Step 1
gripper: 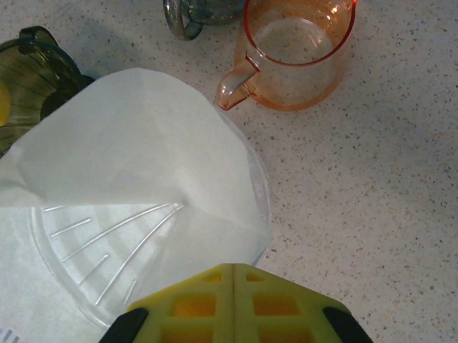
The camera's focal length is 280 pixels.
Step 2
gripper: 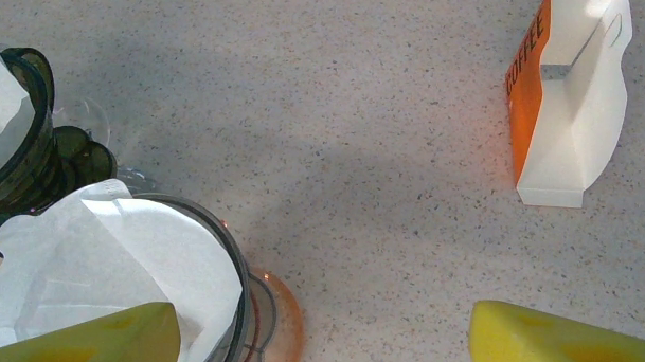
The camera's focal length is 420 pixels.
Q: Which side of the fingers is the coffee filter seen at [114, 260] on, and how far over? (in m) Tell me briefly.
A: Close to 0.10 metres to the left.
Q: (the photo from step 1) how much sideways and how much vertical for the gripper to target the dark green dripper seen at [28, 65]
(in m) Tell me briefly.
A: Just 0.17 metres to the left and 0.05 metres up.
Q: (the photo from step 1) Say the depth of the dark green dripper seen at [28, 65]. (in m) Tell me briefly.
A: The dark green dripper seen at [28, 65] sits about 0.24 metres away.
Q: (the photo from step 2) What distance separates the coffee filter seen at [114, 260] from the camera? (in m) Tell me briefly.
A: About 0.20 metres from the camera.
